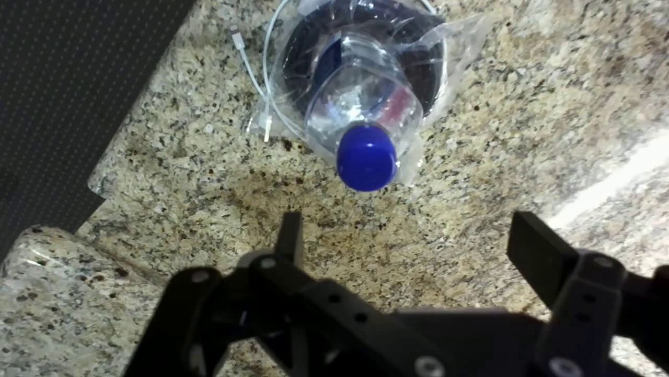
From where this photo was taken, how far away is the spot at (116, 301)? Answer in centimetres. 32.7
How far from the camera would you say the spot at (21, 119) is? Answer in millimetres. 1247
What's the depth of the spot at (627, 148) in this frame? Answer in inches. 15.1
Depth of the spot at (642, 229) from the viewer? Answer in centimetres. 43.5
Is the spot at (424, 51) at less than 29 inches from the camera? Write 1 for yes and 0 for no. 1
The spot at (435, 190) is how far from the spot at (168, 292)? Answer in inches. 13.4
